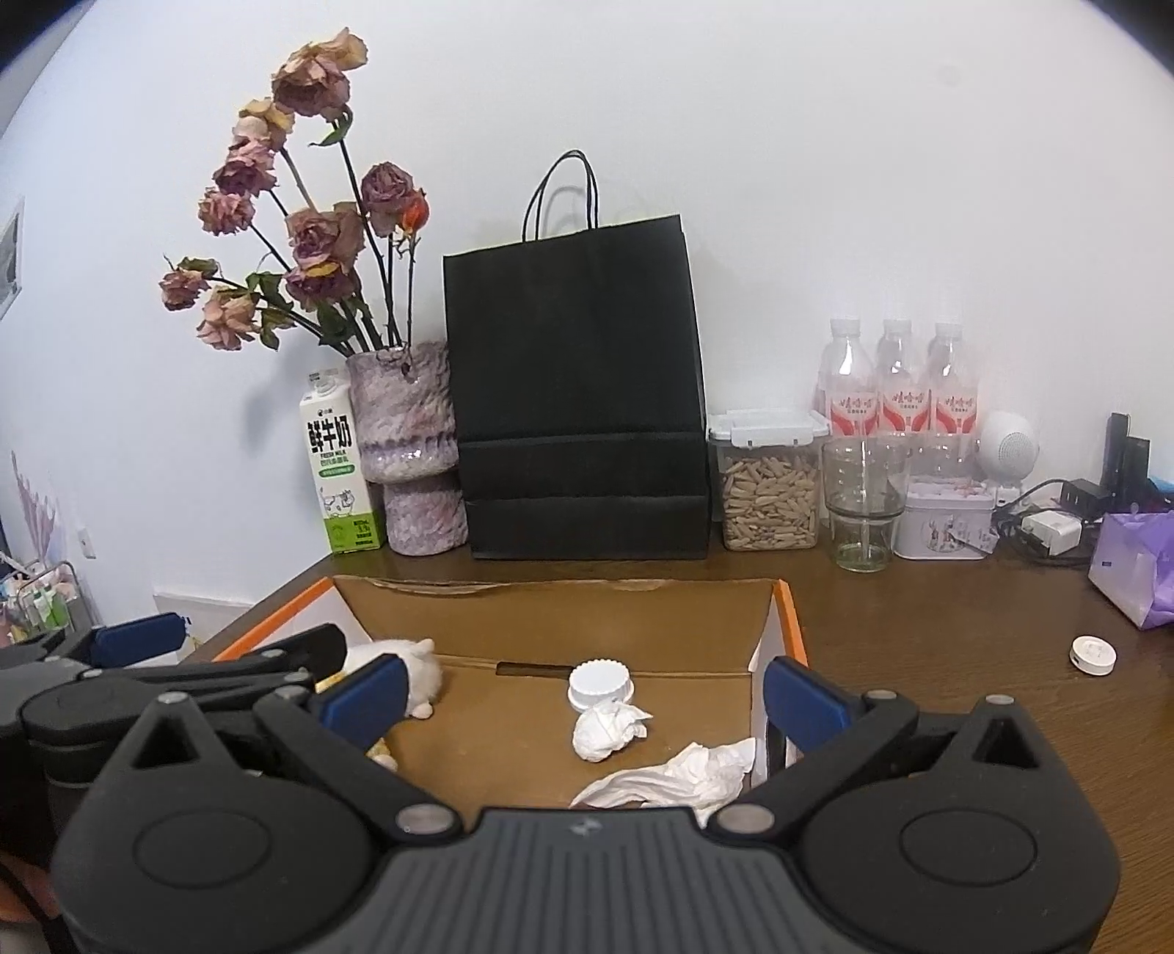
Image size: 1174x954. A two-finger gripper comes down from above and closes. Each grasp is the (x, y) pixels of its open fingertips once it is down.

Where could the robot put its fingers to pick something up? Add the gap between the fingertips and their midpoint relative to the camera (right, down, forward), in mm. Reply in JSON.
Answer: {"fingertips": [[547, 769], [677, 718]], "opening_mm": 82, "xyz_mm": [15, 121, 294]}

